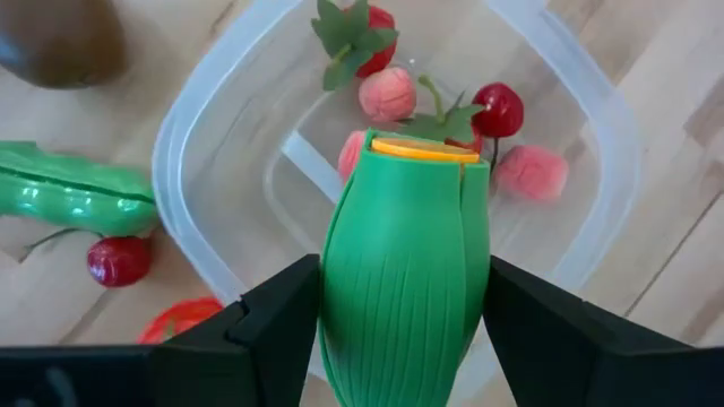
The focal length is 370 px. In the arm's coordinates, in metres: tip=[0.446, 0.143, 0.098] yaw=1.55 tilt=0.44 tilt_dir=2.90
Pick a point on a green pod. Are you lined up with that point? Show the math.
Green pod: at (68, 198)
Where the gripper would land: (399, 271)
Error right in the image ≈ -0.130 m
Error up in the image ≈ 0.027 m
Image right, in the arm's axes = (cos(yaw), sin(yaw)) = (cos(1.55), sin(1.55)) = (0.021, 1.000)
Image up, in the arm's axes = (-sin(yaw), cos(yaw)) = (-1.000, 0.021)
Move = error right · image right + error up · image up = -0.130 · (0.021, 1.000) + 0.027 · (-1.000, 0.021) = (-0.030, -0.129) m
Goal = tip + move = (0.446, 0.143) + (-0.030, -0.129) = (0.416, 0.014) m
Distance to move = √((-0.030)² + (-0.129)²) = 0.132 m
Lined up (within 0.02 m)? 0.132 ≥ 0.02, so no
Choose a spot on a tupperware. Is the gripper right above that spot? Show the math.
Tupperware: at (170, 158)
Where the gripper would land: (399, 271)
Error right in the image ≈ -0.080 m
Error up in the image ≈ 0.040 m
Image right, in the arm's axes = (cos(yaw), sin(yaw)) = (cos(1.55), sin(1.55)) = (0.021, 1.000)
Image up, in the arm's axes = (-sin(yaw), cos(yaw)) = (-1.000, 0.021)
Move = error right · image right + error up · image up = -0.080 · (0.021, 1.000) + 0.040 · (-1.000, 0.021) = (-0.042, -0.079) m
Goal = tip + move = (0.446, 0.143) + (-0.042, -0.079) = (0.404, 0.064) m
Distance to move = √((-0.042)² + (-0.079)²) = 0.089 m
Lined up (within 0.02 m)? 0.089 ≥ 0.02, so no
